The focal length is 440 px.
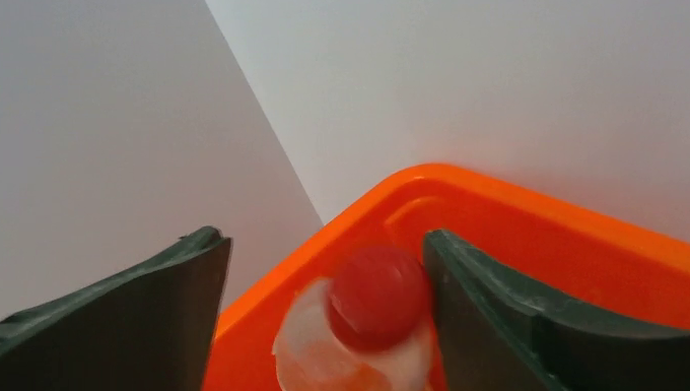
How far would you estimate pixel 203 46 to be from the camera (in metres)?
0.386

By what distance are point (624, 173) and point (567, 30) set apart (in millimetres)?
89

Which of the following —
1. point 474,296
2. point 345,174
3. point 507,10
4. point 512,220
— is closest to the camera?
point 474,296

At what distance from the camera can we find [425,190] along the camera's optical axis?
1.151ft

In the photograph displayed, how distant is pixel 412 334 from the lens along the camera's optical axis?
0.133m

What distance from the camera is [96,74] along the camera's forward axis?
329 mm

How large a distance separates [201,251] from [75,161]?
0.910ft

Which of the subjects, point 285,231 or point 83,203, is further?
point 285,231

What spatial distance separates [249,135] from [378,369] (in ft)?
1.118

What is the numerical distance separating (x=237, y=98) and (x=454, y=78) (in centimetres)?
22.4

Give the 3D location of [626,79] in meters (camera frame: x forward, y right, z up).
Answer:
(0.216, 0.138, 0.057)

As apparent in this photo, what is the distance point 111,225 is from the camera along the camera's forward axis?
357mm

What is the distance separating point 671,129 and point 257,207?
354 mm

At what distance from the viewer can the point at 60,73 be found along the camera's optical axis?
0.311 meters

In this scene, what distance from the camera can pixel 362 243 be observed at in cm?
35.4

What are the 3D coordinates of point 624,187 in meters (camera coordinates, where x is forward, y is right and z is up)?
(0.256, 0.161, 0.005)

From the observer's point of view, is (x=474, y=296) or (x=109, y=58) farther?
(x=109, y=58)

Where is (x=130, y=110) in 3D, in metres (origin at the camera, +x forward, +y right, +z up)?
(0.352, -0.176, 0.070)

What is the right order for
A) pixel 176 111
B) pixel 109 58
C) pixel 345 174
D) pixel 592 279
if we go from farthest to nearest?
1. pixel 345 174
2. pixel 176 111
3. pixel 109 58
4. pixel 592 279

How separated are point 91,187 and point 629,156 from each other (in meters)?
0.370

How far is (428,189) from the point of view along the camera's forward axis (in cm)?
34.8

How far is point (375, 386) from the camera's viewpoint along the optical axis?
135 mm

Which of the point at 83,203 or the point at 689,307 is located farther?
the point at 83,203
